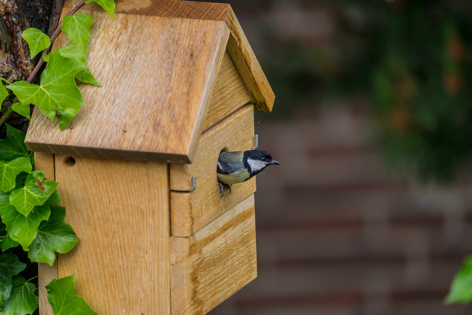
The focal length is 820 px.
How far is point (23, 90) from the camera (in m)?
0.749
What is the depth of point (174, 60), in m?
0.777
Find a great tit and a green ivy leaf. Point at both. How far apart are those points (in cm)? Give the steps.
Great tit: at (240, 166), depth ~ 82.5 cm
Green ivy leaf: at (54, 89), depth ~ 75.1 cm
Offset in the image plane ~ 18.5 cm
Depth offset = 82.5 - 75.1 = 7.4 cm
Straight-line distance = sqrt(offset in the image plane**2 + depth offset**2) = sqrt(18.5**2 + 7.4**2) = 19.9 cm
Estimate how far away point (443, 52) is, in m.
1.086
